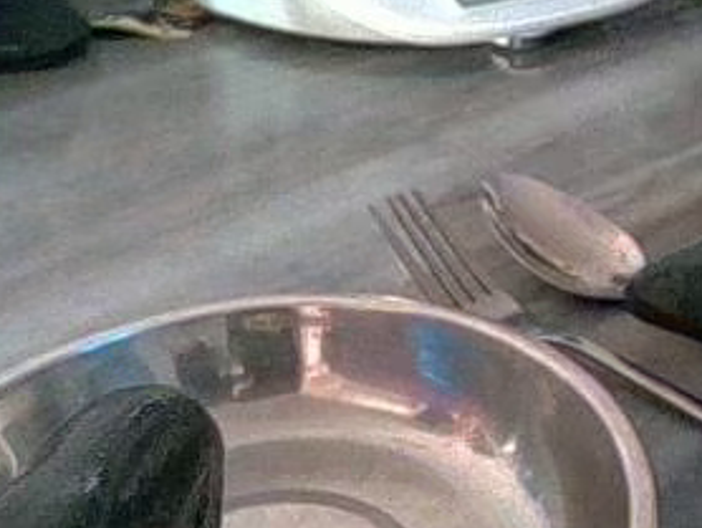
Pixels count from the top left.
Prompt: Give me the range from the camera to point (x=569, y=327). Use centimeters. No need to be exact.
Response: That's 30 centimeters.

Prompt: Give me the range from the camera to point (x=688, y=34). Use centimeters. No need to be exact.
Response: That's 58 centimeters.

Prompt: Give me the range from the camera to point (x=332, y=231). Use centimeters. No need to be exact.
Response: That's 38 centimeters.

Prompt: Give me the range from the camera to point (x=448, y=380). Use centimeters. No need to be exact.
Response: That's 25 centimeters.

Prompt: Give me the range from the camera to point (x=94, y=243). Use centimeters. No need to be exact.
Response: That's 40 centimeters.

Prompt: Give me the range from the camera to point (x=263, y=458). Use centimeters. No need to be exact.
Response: That's 24 centimeters.

